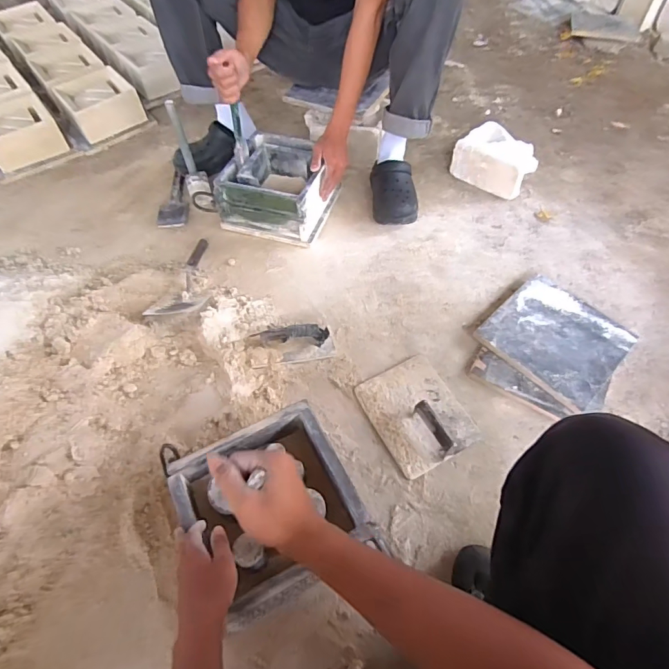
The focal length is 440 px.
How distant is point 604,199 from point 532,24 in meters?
1.126

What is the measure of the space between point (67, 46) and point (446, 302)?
1637mm

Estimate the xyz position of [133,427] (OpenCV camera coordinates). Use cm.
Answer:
(-37.6, 17.3, 81.8)

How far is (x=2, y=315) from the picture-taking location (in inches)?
34.53

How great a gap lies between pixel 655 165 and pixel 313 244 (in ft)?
3.339

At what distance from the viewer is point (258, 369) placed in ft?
2.889

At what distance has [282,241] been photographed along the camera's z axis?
3.468ft

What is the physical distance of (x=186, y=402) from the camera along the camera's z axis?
0.841m

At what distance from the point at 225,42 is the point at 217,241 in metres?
0.516

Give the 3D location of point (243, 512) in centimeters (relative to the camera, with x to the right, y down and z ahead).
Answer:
(-8.1, 15.8, 38.8)

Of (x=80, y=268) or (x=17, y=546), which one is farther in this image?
(x=80, y=268)

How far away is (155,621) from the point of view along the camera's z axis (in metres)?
0.666

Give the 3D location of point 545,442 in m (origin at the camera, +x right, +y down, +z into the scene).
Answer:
(0.189, 0.097, 0.391)

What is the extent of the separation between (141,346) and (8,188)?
0.813 m

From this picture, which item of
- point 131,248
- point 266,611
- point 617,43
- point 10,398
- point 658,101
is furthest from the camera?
point 617,43

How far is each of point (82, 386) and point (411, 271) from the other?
728mm

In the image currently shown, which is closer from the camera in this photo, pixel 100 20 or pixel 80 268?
pixel 80 268

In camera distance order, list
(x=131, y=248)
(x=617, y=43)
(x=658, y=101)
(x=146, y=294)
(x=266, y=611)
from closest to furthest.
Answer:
(x=266, y=611) < (x=146, y=294) < (x=131, y=248) < (x=658, y=101) < (x=617, y=43)

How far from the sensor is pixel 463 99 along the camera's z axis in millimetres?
1465

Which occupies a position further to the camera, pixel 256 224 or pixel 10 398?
pixel 256 224

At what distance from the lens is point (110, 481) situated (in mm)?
765

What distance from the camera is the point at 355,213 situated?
112.0 centimetres

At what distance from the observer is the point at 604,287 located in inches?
39.79
